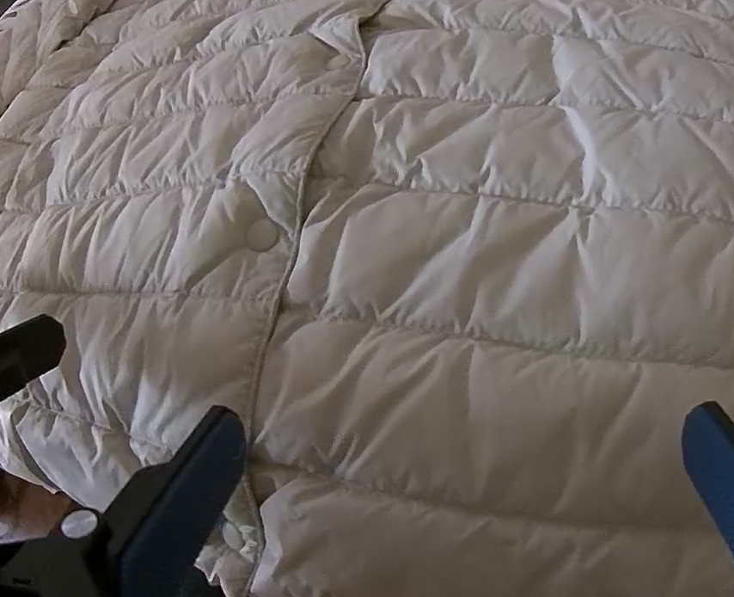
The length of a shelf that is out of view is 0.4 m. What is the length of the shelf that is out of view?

0.4 m

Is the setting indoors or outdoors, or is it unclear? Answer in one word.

Unclear

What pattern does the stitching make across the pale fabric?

The stitching runs in roughly parallel lines that divide the fabric into puffy, wrinkled bands.

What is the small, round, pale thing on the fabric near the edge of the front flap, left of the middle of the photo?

It is a button, probably a snap fastener.

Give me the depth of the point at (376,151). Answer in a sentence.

It's 177 millimetres away.

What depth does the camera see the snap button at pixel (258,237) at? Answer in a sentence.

It's about 169 millimetres away.

